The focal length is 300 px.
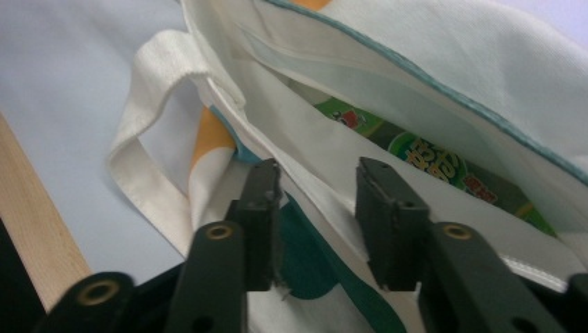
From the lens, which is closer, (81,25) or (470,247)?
(470,247)

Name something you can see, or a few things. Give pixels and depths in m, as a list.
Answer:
- green packet (430,163): 0.182 m
- looped cream handle (137,103): 0.134 m

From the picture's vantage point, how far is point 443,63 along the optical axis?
0.176 metres

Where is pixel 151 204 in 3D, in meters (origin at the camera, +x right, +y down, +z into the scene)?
(-0.084, 0.023, 0.178)

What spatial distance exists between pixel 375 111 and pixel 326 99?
0.108 feet

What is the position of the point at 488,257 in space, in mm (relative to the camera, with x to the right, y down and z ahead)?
(39, 18, 60)

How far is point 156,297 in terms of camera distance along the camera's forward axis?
0.197 ft

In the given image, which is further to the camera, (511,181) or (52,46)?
(52,46)

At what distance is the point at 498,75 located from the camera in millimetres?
169

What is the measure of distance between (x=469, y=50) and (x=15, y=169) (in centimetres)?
28.0

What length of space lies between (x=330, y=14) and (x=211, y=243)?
17.2cm

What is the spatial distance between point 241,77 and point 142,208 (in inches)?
3.85

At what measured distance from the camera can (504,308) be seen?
0.048 meters

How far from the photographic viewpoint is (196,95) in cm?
21.4

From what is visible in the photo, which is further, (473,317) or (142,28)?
(142,28)

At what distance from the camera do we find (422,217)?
0.073m

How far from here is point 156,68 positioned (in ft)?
0.378

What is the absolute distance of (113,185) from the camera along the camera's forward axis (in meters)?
0.183
